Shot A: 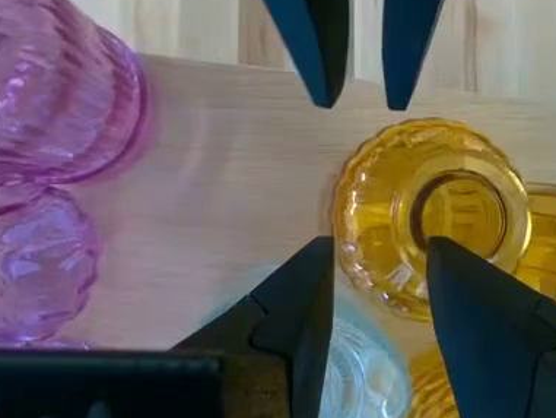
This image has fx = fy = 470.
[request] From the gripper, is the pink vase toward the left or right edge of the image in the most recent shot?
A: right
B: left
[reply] B: left
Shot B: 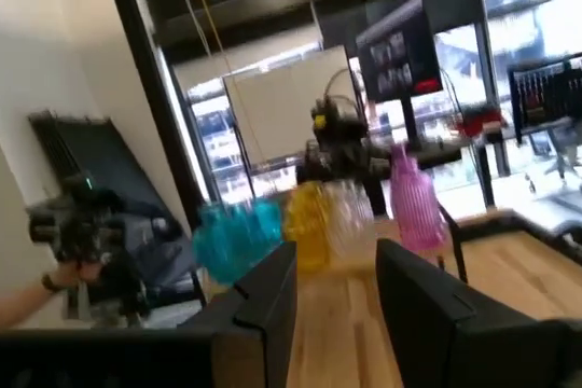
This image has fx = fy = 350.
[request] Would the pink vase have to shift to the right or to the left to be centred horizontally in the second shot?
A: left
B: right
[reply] A: left
